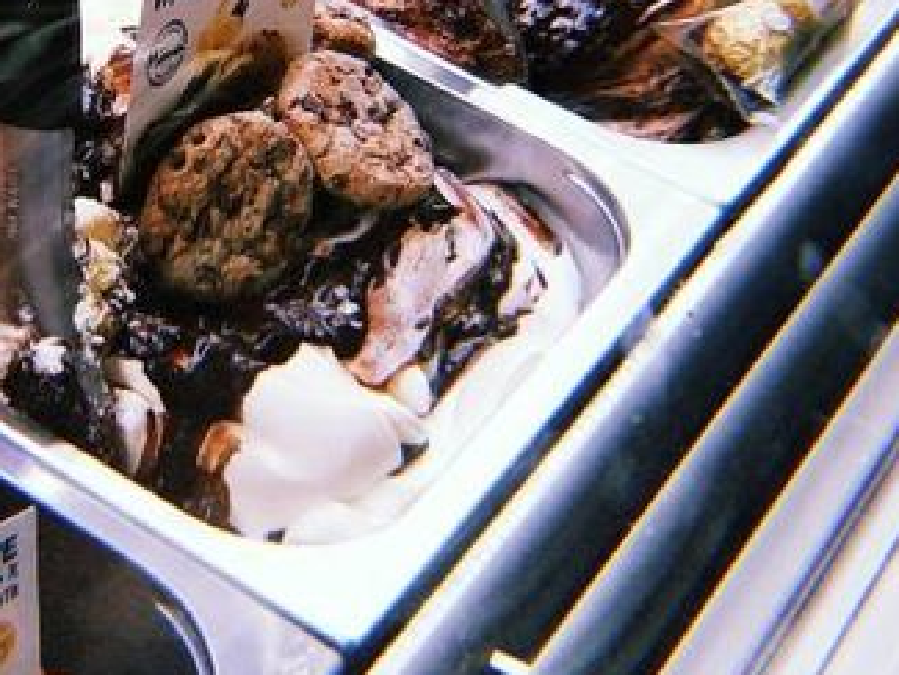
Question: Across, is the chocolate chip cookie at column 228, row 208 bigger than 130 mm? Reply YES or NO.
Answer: NO.

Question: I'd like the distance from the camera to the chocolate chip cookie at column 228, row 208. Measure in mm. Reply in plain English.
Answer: Roughly 687 mm from the viewpoint.

